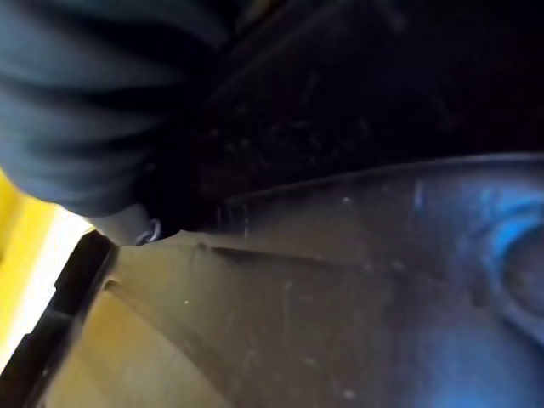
Input: distance pixel x=400, y=198 and pixel x=531, y=302
(in centimeters) A rough figure will do.
Output: 4
Input: camera to pixel x=400, y=198 distance pls
(in centimeters) A rough figure will do.
Output: 9
Input: How much is the distance from pixel x=235, y=159 to pixel x=487, y=208? (in centimeters) A rough figure will do.
Output: 7
Input: I want to know how far pixel x=512, y=184 is from the camera. (in centimeters) A rough figure will do.
Output: 7
Input: What's the range from the camera to pixel x=531, y=302? (in centimeters) A rough figure will do.
Output: 7
Input: Checking: how far is pixel x=462, y=365 from my camera right now? (in centimeters) A rough figure will do.
Output: 7
Input: Give the depth of pixel x=300, y=389 relative to the camera. (in centimeters) A rough figure will do.
Output: 9
Input: What's the depth to pixel x=487, y=208? (in centimeters) A rough figure will do.
Output: 7
